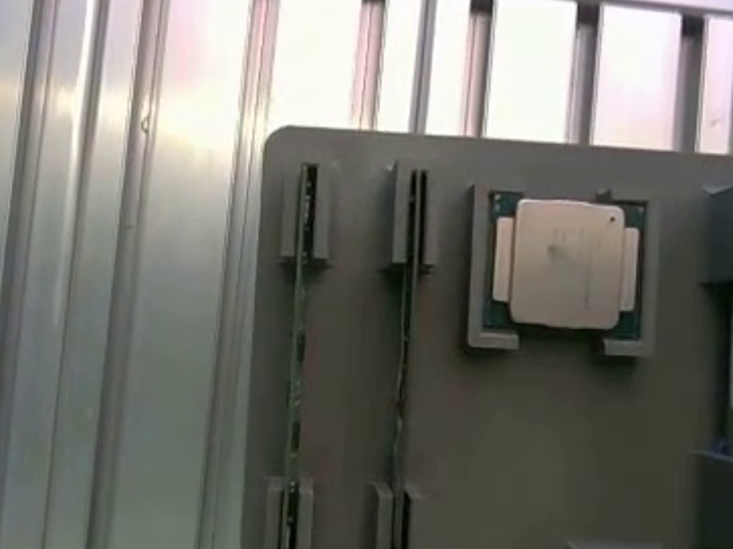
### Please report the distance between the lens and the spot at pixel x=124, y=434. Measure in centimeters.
About 27.7cm

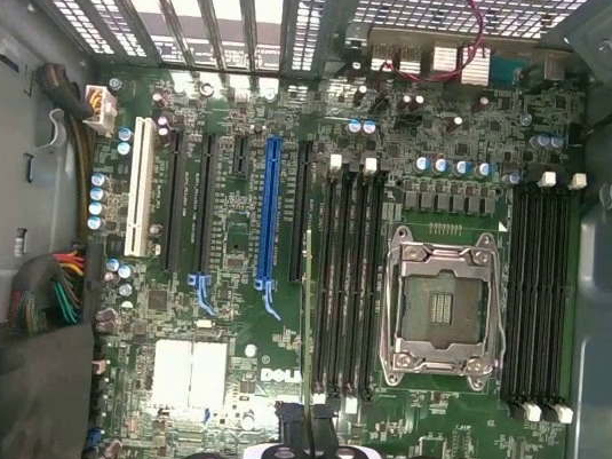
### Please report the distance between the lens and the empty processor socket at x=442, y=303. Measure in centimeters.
About 29.4cm

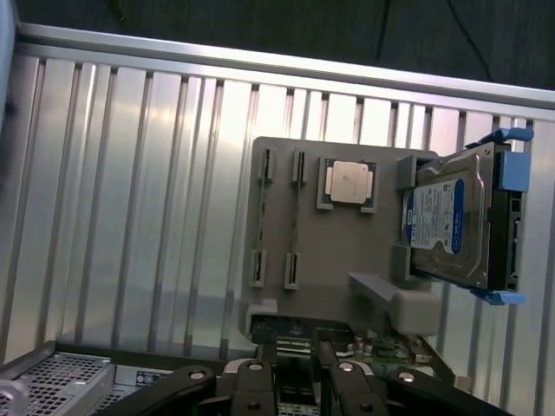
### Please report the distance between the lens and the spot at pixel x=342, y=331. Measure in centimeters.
About 31.8cm

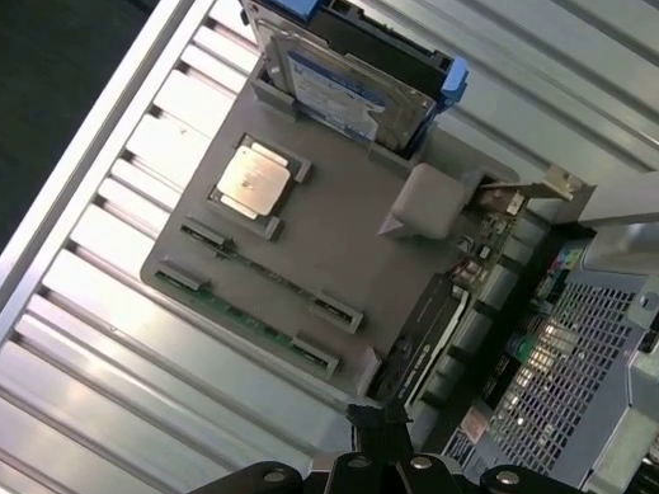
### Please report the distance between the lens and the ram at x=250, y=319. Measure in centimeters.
About 36.7cm

